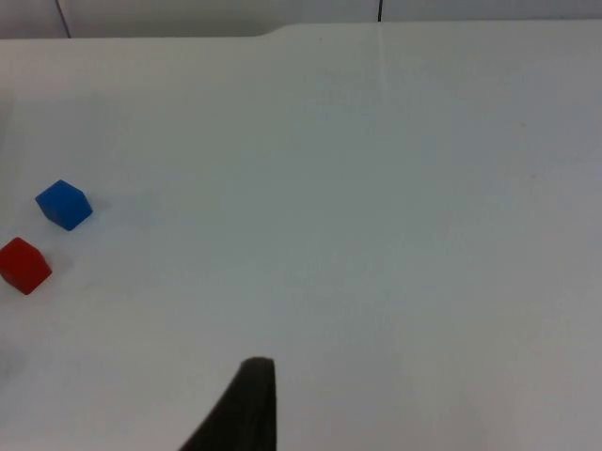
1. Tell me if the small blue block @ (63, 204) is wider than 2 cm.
yes
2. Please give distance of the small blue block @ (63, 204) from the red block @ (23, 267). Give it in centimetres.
6.7 cm
